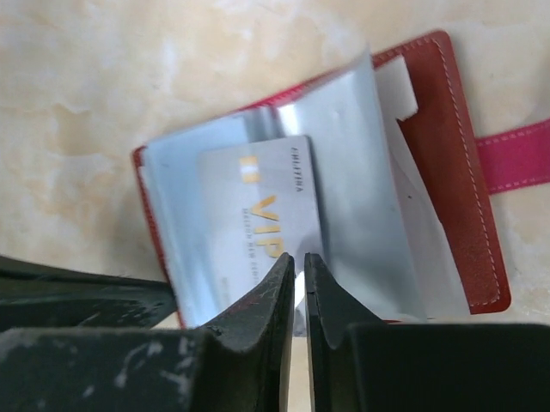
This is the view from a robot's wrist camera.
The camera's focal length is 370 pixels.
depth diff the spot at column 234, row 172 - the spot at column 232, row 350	5 in
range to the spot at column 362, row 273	6 in
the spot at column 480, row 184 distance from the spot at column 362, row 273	2 in
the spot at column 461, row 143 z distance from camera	5 in
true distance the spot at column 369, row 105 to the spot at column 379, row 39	1 in
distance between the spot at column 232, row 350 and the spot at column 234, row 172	5 in
